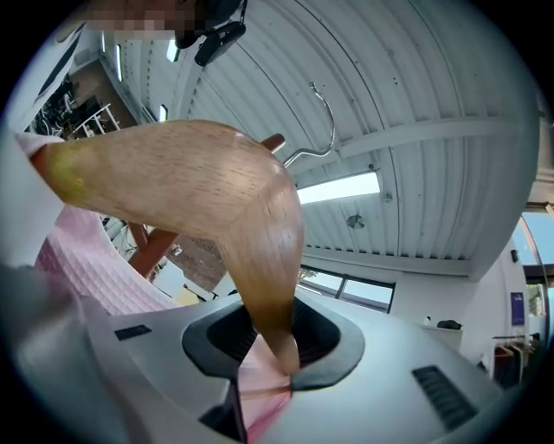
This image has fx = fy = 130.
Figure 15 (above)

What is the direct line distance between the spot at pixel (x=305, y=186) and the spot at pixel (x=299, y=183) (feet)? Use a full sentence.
The distance of the spot at pixel (x=305, y=186) from the spot at pixel (x=299, y=183) is about 1.5 feet.
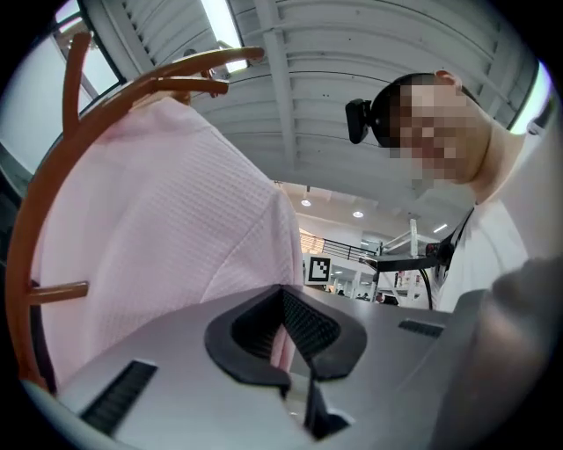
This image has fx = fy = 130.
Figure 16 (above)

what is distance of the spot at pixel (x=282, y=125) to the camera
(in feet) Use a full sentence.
The spot at pixel (x=282, y=125) lies at roughly 4.2 feet from the camera.
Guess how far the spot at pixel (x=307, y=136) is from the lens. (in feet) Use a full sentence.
In this image, the depth of the spot at pixel (x=307, y=136) is roughly 4.9 feet.
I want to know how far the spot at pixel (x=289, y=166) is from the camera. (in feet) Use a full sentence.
Along the camera's viewing axis, the spot at pixel (x=289, y=166) is 6.1 feet out.
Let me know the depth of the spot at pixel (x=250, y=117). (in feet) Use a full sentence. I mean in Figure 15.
The spot at pixel (x=250, y=117) has a depth from the camera of 4.3 feet.
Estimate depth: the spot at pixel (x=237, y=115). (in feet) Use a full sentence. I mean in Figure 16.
The distance between the camera and the spot at pixel (x=237, y=115) comes out to 4.7 feet.
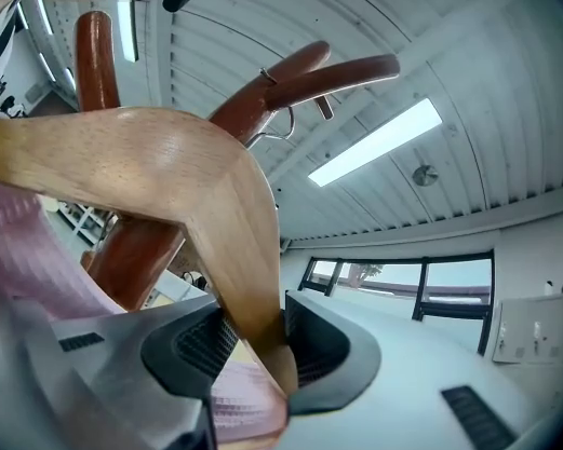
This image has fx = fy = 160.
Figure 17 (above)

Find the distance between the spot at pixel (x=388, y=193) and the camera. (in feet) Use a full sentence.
The spot at pixel (x=388, y=193) lies at roughly 5.7 feet from the camera.
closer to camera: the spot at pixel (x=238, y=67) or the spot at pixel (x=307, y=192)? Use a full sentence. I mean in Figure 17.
The spot at pixel (x=238, y=67) and the spot at pixel (x=307, y=192) differ in depth, and the closer of them is the spot at pixel (x=238, y=67).
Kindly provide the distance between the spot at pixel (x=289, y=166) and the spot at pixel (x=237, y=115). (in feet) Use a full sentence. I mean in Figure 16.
The distance of the spot at pixel (x=289, y=166) from the spot at pixel (x=237, y=115) is about 3.4 feet.
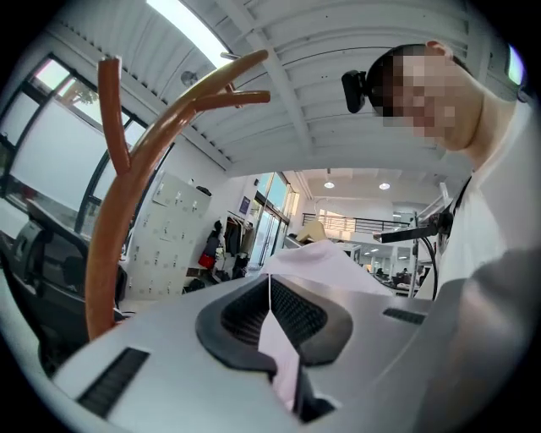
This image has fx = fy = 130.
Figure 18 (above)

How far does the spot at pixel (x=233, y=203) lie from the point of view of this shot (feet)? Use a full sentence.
In camera coordinates, the spot at pixel (x=233, y=203) has a depth of 10.0 feet.
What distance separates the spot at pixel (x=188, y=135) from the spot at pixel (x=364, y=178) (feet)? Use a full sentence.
The distance from the spot at pixel (x=188, y=135) to the spot at pixel (x=364, y=178) is 22.3 feet.
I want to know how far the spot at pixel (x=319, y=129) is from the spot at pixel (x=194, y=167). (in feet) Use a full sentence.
The distance separating the spot at pixel (x=319, y=129) and the spot at pixel (x=194, y=167) is roughly 7.3 feet.
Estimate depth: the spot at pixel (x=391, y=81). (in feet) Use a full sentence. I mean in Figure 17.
The camera sees the spot at pixel (x=391, y=81) at a depth of 2.3 feet.
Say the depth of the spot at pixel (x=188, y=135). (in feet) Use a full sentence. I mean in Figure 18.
Seen from the camera, the spot at pixel (x=188, y=135) lies at a depth of 6.0 feet.
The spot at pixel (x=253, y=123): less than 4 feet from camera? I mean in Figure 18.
No
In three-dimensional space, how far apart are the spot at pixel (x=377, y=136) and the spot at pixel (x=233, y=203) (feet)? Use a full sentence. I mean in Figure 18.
A straight line from the spot at pixel (x=377, y=136) to the spot at pixel (x=233, y=203) would be 9.8 feet long.
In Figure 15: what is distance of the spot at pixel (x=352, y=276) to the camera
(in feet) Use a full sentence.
The depth of the spot at pixel (x=352, y=276) is 7.2 feet.
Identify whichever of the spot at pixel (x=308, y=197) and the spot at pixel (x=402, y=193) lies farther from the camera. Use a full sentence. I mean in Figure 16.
Comparing the spot at pixel (x=308, y=197) with the spot at pixel (x=402, y=193), the object at greater depth is the spot at pixel (x=308, y=197).
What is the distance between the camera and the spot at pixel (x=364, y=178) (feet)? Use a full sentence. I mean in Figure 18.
The camera sees the spot at pixel (x=364, y=178) at a depth of 16.8 feet.
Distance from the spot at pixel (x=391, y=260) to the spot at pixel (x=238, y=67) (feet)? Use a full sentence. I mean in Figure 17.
The real-world distance between the spot at pixel (x=238, y=67) and the spot at pixel (x=391, y=260) is approximately 10.4 feet.
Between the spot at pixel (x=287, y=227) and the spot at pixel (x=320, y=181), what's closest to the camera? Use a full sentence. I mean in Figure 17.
Between the spot at pixel (x=287, y=227) and the spot at pixel (x=320, y=181), the one that comes first in depth is the spot at pixel (x=320, y=181).
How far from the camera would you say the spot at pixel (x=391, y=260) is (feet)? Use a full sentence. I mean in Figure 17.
The estimated depth of the spot at pixel (x=391, y=260) from the camera is 7.8 feet.
